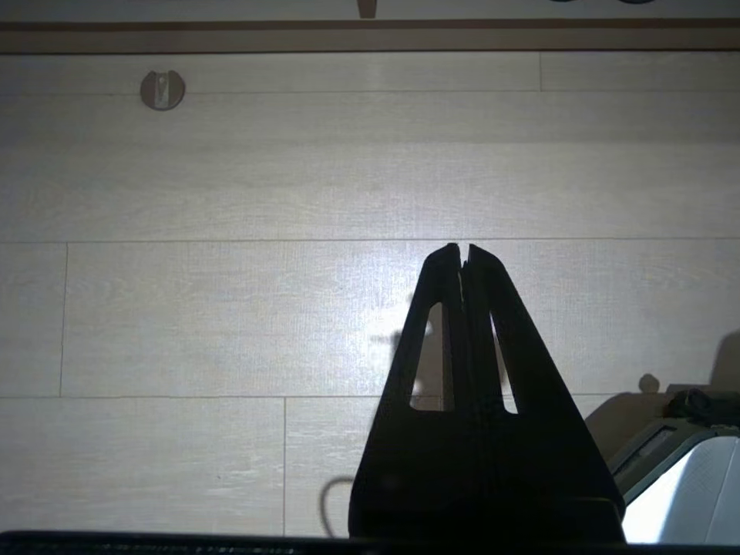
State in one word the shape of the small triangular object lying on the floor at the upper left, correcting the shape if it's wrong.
Round
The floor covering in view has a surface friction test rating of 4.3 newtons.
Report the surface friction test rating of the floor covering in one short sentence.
The floor covering's surface friction test rating is 4.3 newtons.
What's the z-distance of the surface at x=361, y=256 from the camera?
Roughly 64.8 centimetres
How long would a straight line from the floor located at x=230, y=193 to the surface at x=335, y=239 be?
Roughly 15.0 centimetres
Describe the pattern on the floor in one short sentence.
The floor has a faint wood-grain texture divided by thin seams into long planks.
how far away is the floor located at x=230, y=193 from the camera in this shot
Roughly 67.2 centimetres
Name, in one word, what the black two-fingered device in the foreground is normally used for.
Gripping
